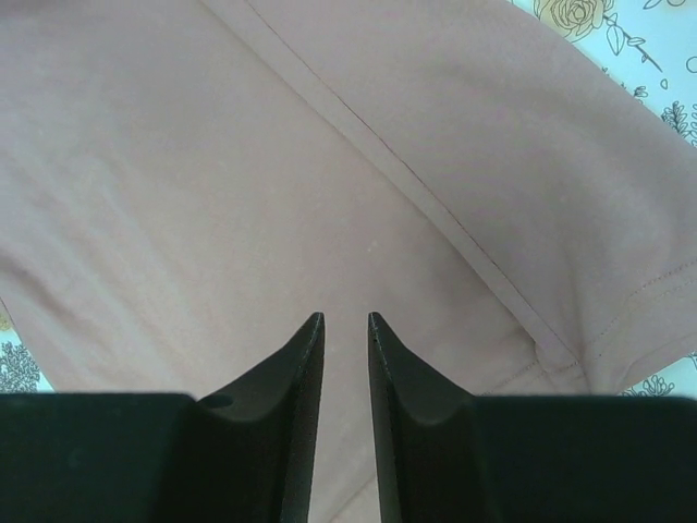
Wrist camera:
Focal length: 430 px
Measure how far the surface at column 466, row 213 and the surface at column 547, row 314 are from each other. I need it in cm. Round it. Around 6 centimeters
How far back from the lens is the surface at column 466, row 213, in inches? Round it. Around 8 inches
